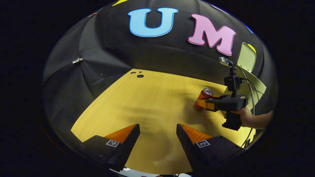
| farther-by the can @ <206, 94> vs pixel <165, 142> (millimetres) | 42 |
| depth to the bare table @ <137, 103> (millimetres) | 367 |
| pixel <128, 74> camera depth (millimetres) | 599 |
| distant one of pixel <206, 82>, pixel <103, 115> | pixel <206, 82> |
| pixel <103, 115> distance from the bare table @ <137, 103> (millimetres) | 186 |
